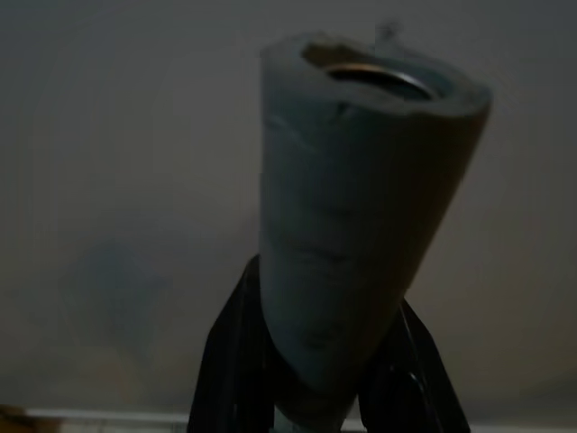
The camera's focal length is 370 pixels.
Work out how far the spot at pixel (244,323) is from the camera's viewpoint. Report lengths in inches. A rough figure will do. Use a full sentence.
Answer: The camera sees the spot at pixel (244,323) at a depth of 3 inches.
How far is the spot at pixel (286,280) to the spot at pixel (334,373)? Report lengths in inches. A rough figure will do. Use a full sentence.
Answer: The spot at pixel (334,373) lies at a distance from the spot at pixel (286,280) of about 1 inch.
What's the depth to the spot at pixel (334,373)? Report lengths in inches. A rough figure will do. Use a full sentence.
Answer: The z-distance from the camera to the spot at pixel (334,373) is 3 inches.
The spot at pixel (396,69) is how far from the camera? Report lengths in inches. A rough figure will do. Use a full sentence.
Answer: From the lens, the spot at pixel (396,69) is about 3 inches away.
Estimate how far from the lens the spot at pixel (286,280) is. Report lengths in inches. A rough figure will do. Use a full sentence.
Answer: The scene depth at the spot at pixel (286,280) is 2 inches.
Where along the depth axis is the spot at pixel (279,408), counting from the camera? Report lengths in inches. A rough figure will do. Use a full sentence.
Answer: From the viewpoint of this photo, the spot at pixel (279,408) is 3 inches away.
The spot at pixel (396,69) is how far from the spot at pixel (279,408)? Report lengths in inches. A rough figure will do. Use a full sentence.
Answer: The distance of the spot at pixel (279,408) from the spot at pixel (396,69) is about 3 inches.
